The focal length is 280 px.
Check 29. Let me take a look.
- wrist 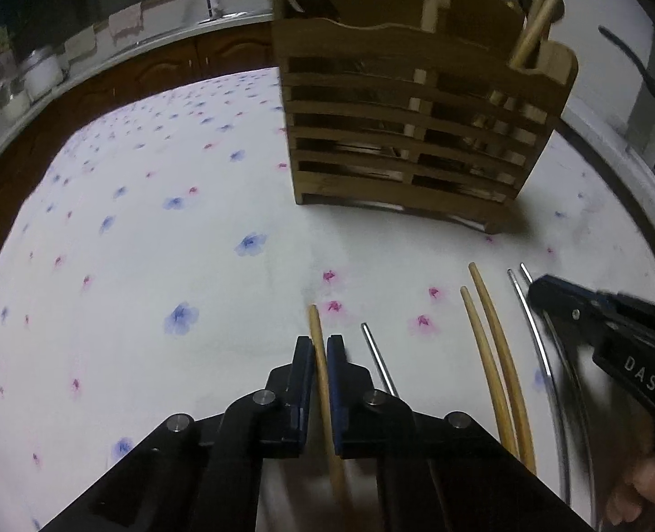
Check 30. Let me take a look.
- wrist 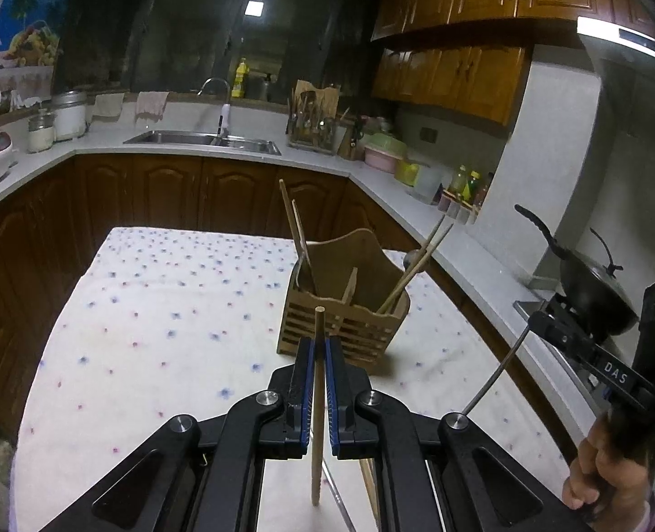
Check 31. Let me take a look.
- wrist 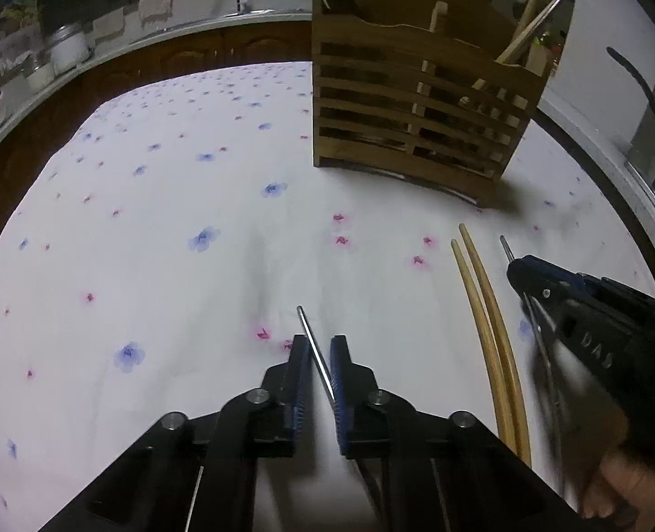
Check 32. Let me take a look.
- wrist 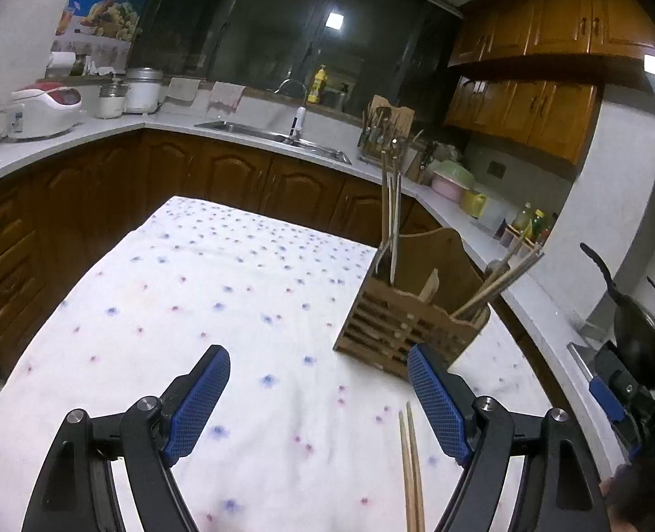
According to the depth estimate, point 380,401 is 29.4 cm from the camera.
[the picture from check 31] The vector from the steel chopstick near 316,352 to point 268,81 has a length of 36.3 cm.
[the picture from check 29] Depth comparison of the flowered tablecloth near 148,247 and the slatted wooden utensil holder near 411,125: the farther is the flowered tablecloth.
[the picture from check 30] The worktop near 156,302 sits 38.1 cm from the camera.
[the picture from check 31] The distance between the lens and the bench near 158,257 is 14.7 cm.
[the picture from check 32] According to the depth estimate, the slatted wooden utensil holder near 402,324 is 30.0 cm from the camera.
